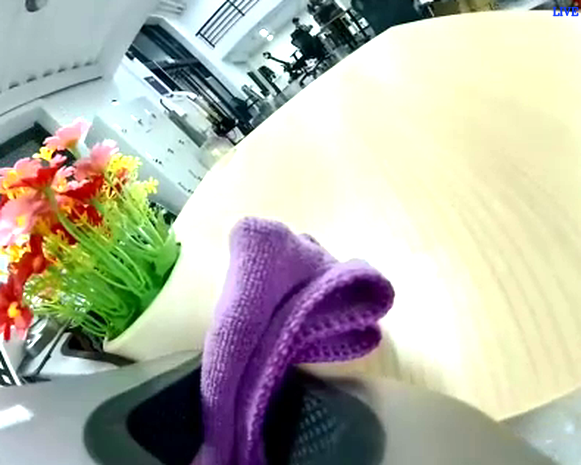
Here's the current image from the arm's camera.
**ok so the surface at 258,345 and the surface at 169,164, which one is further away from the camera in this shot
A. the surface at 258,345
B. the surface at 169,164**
B

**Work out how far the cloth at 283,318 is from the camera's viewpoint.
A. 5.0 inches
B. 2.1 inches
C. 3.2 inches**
C

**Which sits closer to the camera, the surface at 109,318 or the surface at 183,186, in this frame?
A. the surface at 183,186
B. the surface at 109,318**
B

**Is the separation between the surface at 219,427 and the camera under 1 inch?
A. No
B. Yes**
A

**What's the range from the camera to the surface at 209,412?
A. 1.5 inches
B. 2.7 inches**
B

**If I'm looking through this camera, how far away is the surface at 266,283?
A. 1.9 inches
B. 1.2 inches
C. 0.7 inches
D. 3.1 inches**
D

